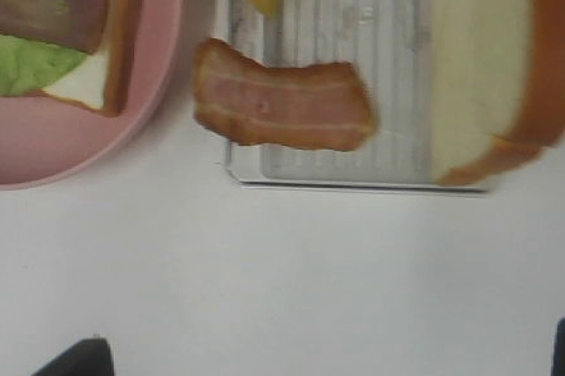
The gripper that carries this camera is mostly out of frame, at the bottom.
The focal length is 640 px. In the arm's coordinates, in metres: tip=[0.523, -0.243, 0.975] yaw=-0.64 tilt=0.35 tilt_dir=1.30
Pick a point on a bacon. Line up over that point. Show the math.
Bacon: at (285, 110)
Going straight down, the gripper lands at: (366, 249)
Offset right in the image ~ -0.044 m
Offset up in the image ~ 0.076 m
Image right, in the arm's axes = (cos(yaw), sin(yaw)) = (cos(-0.64), sin(-0.64)) = (0.802, -0.597)
Image up, in the arm's axes = (-sin(yaw), cos(yaw)) = (0.597, 0.802)
Move = offset right * image right + offset up * image up = -0.044 * (0.802, -0.597) + 0.076 * (0.597, 0.802) = (0.010, 0.087) m
Goal = tip + move = (0.523, -0.243) + (0.010, 0.087) = (0.533, -0.156) m
Length of the move = sqrt(0.010**2 + 0.087**2) = 0.088 m
Already lined up (within 0.02 m)? 0.088 >= 0.02, so no
